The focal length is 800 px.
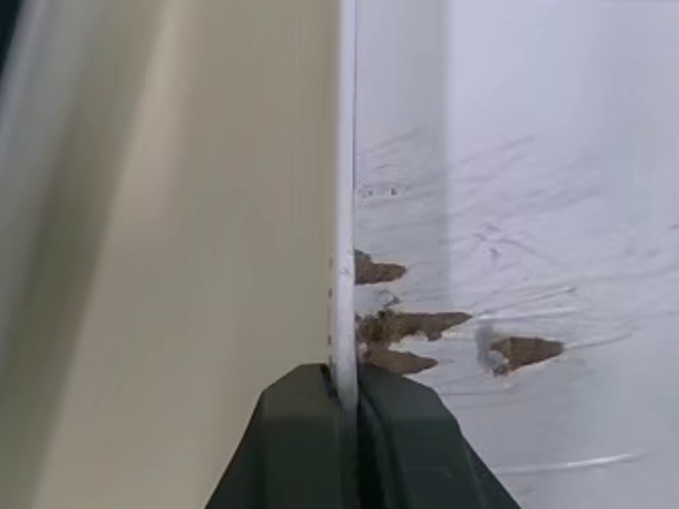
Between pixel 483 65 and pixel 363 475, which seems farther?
pixel 483 65

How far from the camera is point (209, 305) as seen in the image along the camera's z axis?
12.1 cm

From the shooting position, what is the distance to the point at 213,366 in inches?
4.69

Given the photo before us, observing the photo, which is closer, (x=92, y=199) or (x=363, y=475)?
(x=363, y=475)

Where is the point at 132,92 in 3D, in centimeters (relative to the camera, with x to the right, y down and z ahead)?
(-3.2, -2.5, 12.5)

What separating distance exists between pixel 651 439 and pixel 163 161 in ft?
0.27

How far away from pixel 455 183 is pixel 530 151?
0.038ft

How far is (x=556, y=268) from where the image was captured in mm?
116

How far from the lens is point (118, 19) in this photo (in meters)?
0.12

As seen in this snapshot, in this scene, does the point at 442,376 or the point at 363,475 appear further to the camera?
the point at 442,376

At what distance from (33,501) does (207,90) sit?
69 millimetres

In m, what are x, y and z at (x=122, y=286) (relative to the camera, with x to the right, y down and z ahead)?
(-0.034, 0.005, 0.122)

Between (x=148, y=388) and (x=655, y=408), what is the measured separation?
2.90 inches

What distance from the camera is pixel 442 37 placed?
0.398ft

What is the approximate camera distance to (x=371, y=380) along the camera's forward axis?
0.275 feet

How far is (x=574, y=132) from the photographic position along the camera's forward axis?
11.9 cm

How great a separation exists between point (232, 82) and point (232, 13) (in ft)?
0.04

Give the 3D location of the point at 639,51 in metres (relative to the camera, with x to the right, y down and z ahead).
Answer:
(0.043, -0.029, 0.122)

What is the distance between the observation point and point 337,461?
71mm

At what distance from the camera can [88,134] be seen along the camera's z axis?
122 millimetres

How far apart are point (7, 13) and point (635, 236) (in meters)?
0.10
